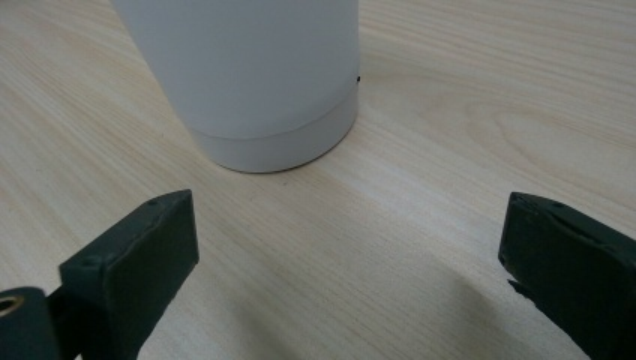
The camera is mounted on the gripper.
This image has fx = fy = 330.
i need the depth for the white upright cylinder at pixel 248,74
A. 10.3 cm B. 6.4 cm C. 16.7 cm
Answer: A
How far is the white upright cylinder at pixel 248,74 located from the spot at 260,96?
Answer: 0.9 cm
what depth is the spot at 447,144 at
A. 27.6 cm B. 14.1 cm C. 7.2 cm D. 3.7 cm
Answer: B
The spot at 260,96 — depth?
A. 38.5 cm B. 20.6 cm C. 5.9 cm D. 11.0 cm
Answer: D
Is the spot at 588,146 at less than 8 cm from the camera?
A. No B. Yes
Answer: A
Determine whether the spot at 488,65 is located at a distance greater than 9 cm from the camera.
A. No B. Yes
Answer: B
